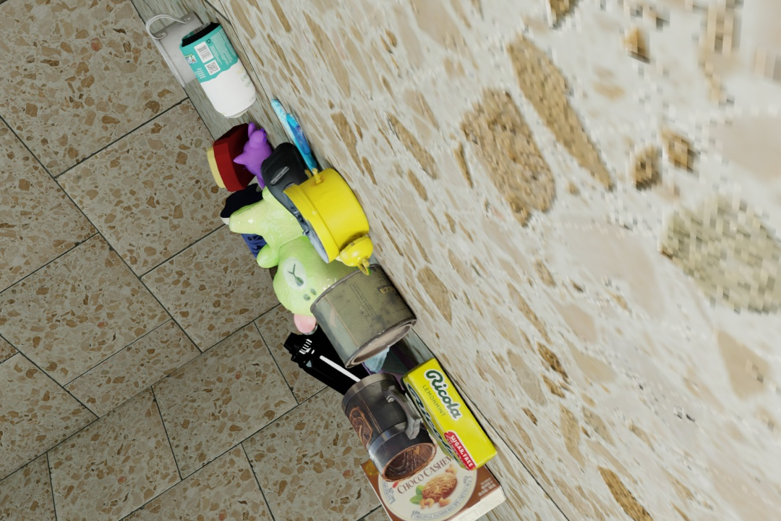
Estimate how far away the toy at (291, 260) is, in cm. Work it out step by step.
Endpoints: (223, 218), (320, 296)
Physical span ≈ 16.2 cm
Apparent span = √((320 − 223)² + (296 − 218)²) = 124 px
Focal length ≈ 660 px
Depth = focal length × physical span ÷ apparent span = 660 × 16.2 ÷ 124 = 86.2 cm
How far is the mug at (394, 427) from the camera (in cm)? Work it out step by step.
Endpoints: (362, 378), (416, 473)
Physical span ≈ 13.2 cm
Apparent span = √((416 − 362)² + (473 − 378)²) = 109 px
Depth = focal length × physical span ÷ apparent span = 660 × 13.2 ÷ 109 = 79.9 cm
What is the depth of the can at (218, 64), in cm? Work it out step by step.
Endpoints: (196, 30), (242, 114)
Physical span ≈ 11.2 cm
Apparent span = √((242 − 196)² + (114 − 30)²) = 96 px
Depth = focal length × physical span ÷ apparent span = 660 × 11.2 ÷ 96 = 77.0 cm
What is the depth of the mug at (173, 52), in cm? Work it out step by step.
Endpoints: (184, 15), (184, 86)
Physical span ≈ 10.0 cm
Apparent span = 86 − 15 = 71 px
Depth = focal length × physical span ÷ apparent span = 660 × 10.0 ÷ 71 = 93.0 cm
